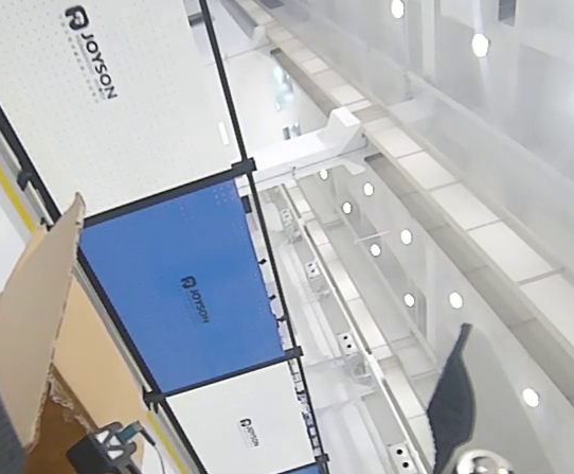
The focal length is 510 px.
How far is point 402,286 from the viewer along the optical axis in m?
11.136

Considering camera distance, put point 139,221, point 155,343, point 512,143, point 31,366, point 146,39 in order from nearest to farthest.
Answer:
point 31,366 → point 146,39 → point 139,221 → point 155,343 → point 512,143

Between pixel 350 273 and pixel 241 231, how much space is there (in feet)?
27.807

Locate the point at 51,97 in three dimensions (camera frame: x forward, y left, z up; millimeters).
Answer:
(2256, 1065, 645)

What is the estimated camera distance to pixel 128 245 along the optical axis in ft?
9.091

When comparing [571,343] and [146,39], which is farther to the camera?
[571,343]

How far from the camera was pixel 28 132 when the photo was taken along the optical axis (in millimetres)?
2301

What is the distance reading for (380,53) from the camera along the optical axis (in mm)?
11802

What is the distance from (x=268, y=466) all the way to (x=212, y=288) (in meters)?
2.056

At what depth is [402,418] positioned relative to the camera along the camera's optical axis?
933.7 cm

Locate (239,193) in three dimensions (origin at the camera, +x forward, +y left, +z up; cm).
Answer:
(276.9, 25.1, 23.1)

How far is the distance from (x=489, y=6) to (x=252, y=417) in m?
8.452

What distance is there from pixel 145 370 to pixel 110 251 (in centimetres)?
100.5

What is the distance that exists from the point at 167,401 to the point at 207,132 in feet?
6.628

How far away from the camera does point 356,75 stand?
1226.4cm

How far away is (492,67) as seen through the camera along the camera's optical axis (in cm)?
978.2

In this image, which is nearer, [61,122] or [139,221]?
[61,122]

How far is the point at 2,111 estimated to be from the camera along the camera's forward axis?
87.49 inches

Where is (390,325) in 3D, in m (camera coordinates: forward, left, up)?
(10.633, -2.101, -1.813)

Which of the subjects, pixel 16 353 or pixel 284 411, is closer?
pixel 16 353

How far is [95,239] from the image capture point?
2696 mm

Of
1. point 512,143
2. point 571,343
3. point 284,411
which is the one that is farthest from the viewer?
point 512,143

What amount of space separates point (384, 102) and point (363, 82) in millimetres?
715
